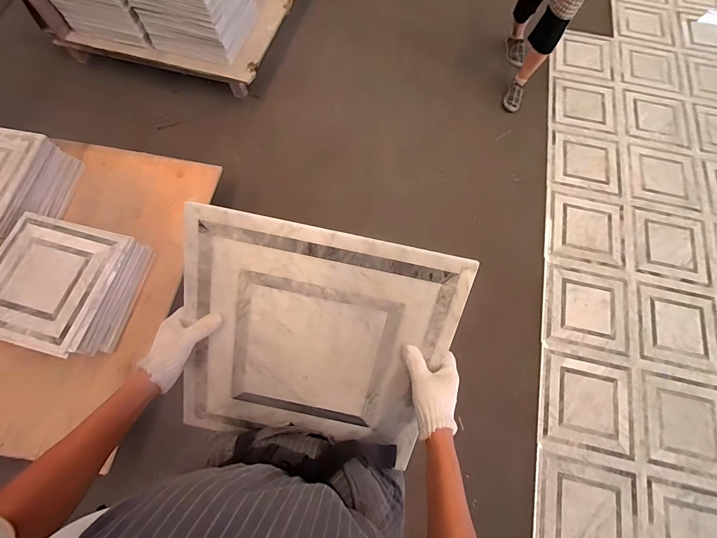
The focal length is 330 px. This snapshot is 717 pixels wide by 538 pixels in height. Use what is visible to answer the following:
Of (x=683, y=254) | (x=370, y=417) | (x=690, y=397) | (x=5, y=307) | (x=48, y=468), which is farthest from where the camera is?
(x=683, y=254)

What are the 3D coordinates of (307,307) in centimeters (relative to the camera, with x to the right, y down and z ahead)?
(-7.4, 5.6, 48.2)

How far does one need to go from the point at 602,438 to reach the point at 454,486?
1.223m

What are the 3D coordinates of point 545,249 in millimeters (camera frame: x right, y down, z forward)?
(874, -93, 1550)

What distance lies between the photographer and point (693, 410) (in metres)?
1.266

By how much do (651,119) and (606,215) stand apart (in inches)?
29.50

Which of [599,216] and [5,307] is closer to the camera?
[5,307]

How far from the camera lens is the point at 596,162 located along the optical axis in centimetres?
170.5

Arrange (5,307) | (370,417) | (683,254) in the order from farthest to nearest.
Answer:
(683,254)
(5,307)
(370,417)

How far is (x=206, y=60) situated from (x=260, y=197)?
27.98 inches

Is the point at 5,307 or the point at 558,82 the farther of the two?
the point at 558,82

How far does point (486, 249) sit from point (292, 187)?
1.052 m

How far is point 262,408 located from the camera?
56.6 cm

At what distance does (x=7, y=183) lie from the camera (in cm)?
122.9

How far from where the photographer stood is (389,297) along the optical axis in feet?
1.541

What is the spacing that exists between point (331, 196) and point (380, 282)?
4.327ft

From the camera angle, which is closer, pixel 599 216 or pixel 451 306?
pixel 451 306

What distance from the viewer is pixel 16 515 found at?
33.9cm

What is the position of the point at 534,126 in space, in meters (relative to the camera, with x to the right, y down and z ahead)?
(0.951, -0.766, 1.792)

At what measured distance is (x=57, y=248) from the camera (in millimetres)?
1174

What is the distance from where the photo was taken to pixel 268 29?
5.756ft

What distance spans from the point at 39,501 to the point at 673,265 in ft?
6.909

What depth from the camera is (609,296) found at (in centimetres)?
144.4
